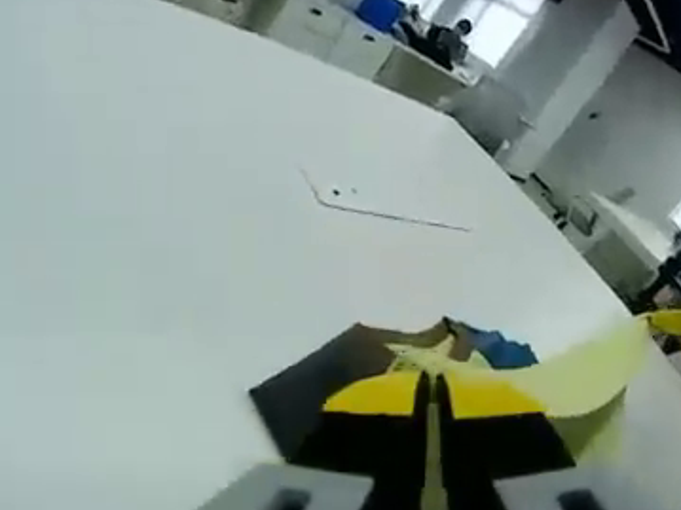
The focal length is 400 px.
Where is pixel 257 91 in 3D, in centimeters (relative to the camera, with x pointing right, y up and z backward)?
(-14.3, 25.3, -59.7)

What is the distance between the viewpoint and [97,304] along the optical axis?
23.4cm

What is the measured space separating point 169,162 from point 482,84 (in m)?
2.888

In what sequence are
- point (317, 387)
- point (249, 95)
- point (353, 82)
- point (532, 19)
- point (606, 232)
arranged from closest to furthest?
1. point (317, 387)
2. point (249, 95)
3. point (353, 82)
4. point (606, 232)
5. point (532, 19)

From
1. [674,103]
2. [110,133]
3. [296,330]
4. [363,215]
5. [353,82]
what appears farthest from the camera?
[674,103]

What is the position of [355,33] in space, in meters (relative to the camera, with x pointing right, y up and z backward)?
(0.042, 1.301, -2.115)

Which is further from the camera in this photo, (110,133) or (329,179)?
(329,179)

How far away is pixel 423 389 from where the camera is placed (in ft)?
0.382

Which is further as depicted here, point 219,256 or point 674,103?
point 674,103

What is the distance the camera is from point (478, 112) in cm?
268.6

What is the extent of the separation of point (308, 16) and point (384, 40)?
53.8cm

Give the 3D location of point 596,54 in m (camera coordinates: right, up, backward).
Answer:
(2.693, 2.152, -3.252)

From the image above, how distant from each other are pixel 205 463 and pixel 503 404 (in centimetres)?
18.3

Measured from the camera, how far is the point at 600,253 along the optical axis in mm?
2122

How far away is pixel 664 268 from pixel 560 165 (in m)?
4.338

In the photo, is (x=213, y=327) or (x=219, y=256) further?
(x=219, y=256)

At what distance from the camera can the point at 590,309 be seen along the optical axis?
0.632 m

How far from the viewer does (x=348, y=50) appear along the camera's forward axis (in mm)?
2184

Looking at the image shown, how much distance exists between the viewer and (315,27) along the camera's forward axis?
2.005m

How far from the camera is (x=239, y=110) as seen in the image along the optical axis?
52.5cm

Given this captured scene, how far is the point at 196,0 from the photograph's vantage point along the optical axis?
327.2 centimetres

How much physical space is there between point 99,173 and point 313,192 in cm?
25.0

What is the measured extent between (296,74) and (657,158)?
4706 millimetres
